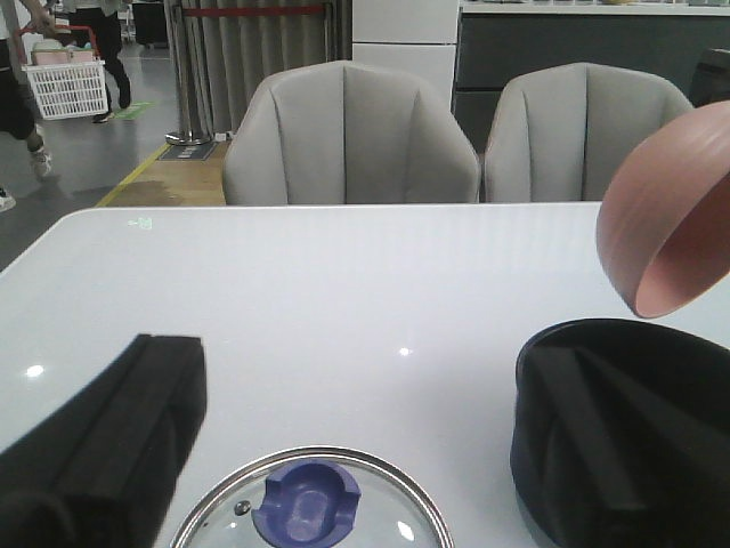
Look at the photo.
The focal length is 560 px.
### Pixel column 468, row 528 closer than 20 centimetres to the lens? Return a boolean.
false

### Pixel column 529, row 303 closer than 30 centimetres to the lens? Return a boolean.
false

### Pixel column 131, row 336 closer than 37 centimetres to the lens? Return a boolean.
false

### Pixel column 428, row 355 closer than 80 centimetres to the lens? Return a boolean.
true

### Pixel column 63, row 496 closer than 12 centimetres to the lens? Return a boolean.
true

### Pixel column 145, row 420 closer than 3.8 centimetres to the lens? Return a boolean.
false

